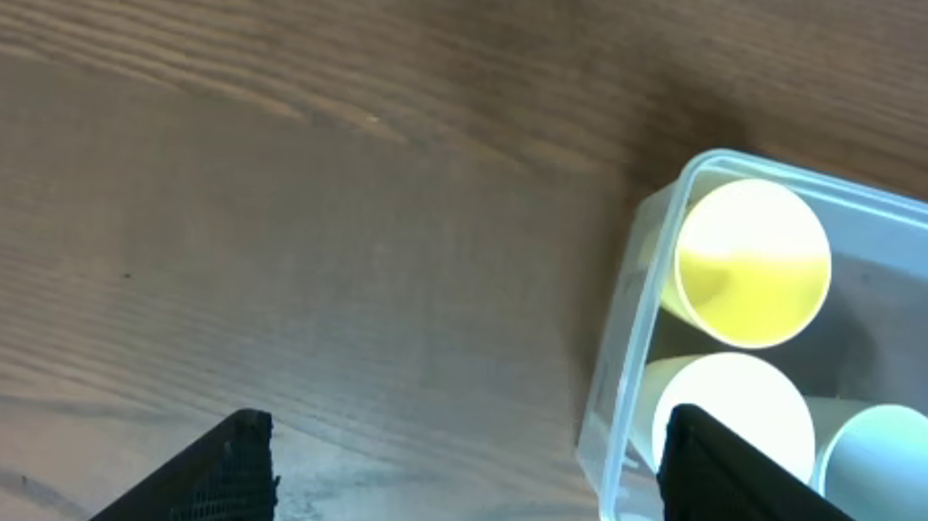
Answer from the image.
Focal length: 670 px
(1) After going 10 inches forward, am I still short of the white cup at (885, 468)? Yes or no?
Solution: No
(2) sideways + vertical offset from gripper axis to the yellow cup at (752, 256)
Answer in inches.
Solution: 5.8 right, 3.7 down
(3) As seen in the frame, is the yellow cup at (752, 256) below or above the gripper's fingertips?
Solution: Above
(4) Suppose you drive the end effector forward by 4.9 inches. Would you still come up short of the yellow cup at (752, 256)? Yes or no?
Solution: Yes
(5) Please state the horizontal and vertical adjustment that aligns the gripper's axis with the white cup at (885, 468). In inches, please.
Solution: 8.5 right, 7.5 down
